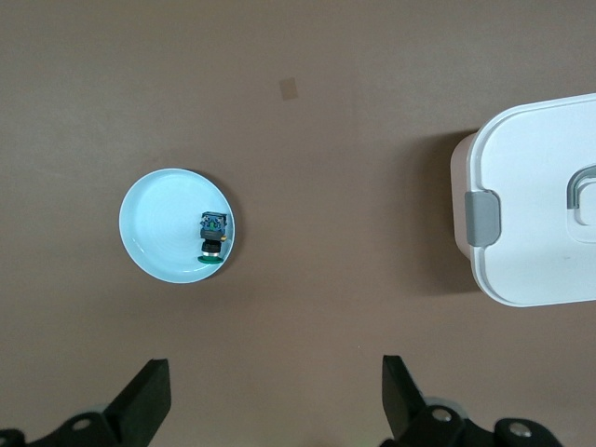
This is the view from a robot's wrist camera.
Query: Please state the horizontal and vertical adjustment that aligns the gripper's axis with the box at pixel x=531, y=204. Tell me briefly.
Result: The gripper should go 271mm to the right and 67mm up.
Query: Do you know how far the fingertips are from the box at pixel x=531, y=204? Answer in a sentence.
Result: The separation between the fingertips and the box at pixel x=531, y=204 measures 374mm.
